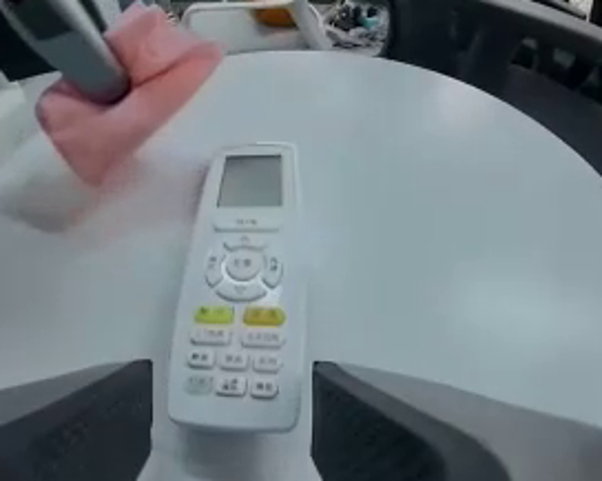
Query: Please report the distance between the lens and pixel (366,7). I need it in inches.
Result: roughly 71.3 inches
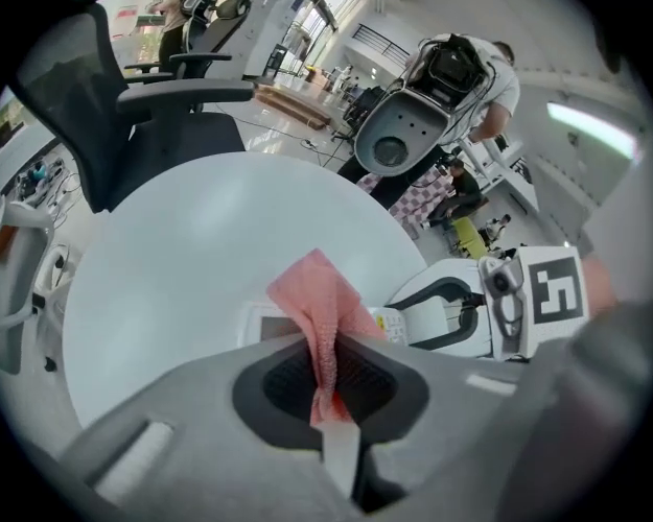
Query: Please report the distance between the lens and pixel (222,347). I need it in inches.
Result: roughly 3.9 inches
